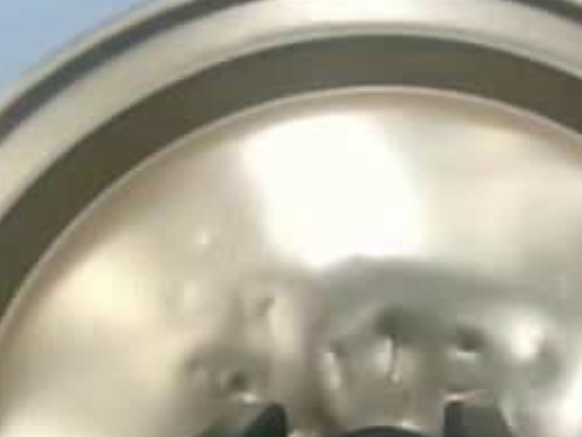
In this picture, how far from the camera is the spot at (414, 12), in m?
The depth is 0.152 metres.
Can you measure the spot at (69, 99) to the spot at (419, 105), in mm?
59 millimetres
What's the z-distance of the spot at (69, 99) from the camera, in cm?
It's roughly 15.8 centimetres from the lens.
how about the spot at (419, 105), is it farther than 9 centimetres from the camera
Yes.
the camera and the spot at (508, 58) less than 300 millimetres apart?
Yes.
